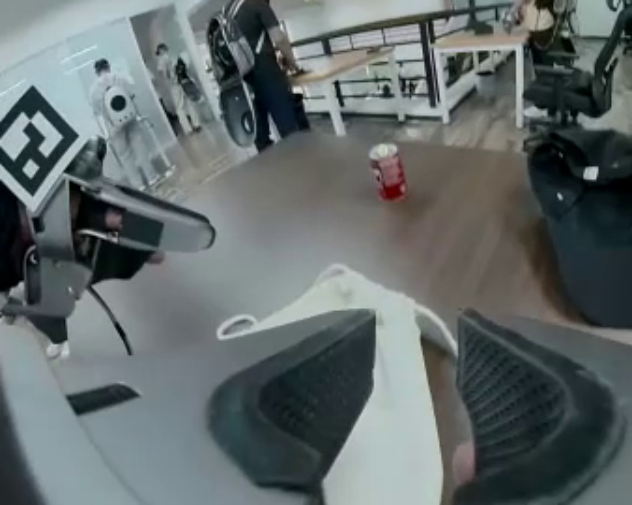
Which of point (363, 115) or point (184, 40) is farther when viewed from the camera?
point (184, 40)

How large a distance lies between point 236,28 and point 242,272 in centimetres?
176.2

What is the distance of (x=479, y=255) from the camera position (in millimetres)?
327

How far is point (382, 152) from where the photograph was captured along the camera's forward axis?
1.411 feet

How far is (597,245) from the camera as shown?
0.230 meters

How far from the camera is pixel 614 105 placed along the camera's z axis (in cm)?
138.0

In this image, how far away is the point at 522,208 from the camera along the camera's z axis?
338mm

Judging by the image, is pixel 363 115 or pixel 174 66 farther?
pixel 174 66

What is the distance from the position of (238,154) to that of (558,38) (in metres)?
3.578

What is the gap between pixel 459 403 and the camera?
23.6 cm

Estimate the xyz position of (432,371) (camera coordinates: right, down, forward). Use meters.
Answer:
(0.107, 0.123, 0.267)

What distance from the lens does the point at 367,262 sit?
40.1cm

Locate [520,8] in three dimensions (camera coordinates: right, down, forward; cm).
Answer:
(155.3, -195.9, 128.5)

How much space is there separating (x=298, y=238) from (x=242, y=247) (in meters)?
0.111

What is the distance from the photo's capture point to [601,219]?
243 mm

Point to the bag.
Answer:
[378, 446]

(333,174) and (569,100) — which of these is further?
(569,100)

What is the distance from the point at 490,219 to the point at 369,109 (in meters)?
2.992
